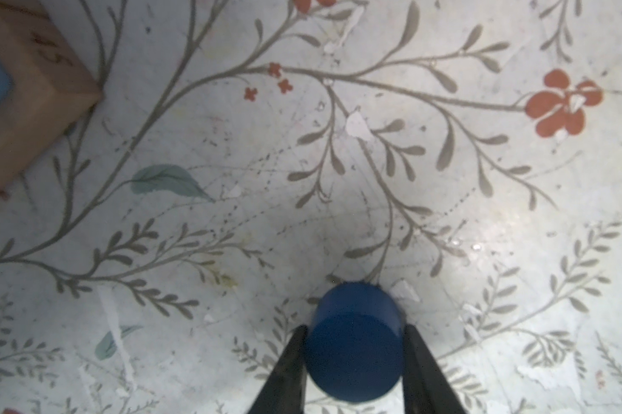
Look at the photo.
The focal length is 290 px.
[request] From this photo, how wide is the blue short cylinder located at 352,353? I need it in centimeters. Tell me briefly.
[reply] The blue short cylinder located at 352,353: about 2.9 centimetres.
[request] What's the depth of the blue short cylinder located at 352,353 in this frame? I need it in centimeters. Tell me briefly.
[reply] About 8.5 centimetres.
